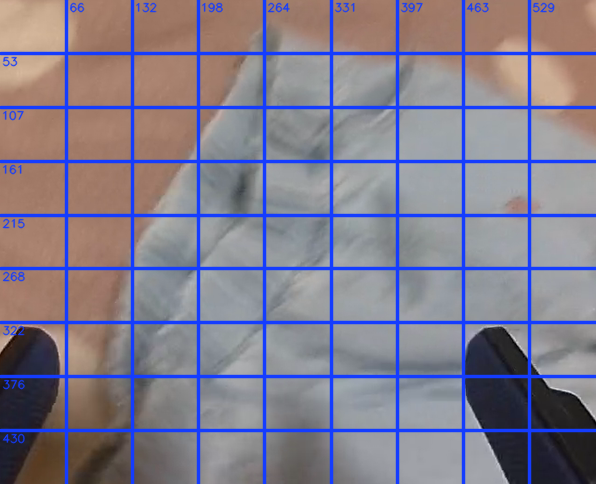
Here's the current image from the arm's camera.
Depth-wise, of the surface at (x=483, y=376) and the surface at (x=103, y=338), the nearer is the surface at (x=483, y=376).
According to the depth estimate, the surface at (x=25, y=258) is 20.3cm from the camera.
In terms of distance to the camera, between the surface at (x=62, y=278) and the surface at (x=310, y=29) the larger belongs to the surface at (x=310, y=29).
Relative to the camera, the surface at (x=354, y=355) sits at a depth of 20.1cm.
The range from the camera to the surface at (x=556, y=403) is 8.6cm.
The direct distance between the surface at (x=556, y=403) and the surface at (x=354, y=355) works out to 11.7cm.
